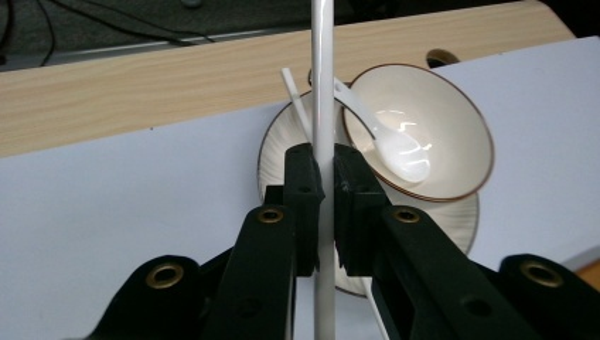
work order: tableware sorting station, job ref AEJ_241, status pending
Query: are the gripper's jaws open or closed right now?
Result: they're closed around a thin white stick.
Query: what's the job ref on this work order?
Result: the job ref is AEJ_241.
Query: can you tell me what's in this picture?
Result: a black gripper holds a thin white stick over a table with a plate, a brown-rimmed bowl and a white spoon on it.
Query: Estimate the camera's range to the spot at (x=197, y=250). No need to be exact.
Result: 224 mm.
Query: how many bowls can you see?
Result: just one
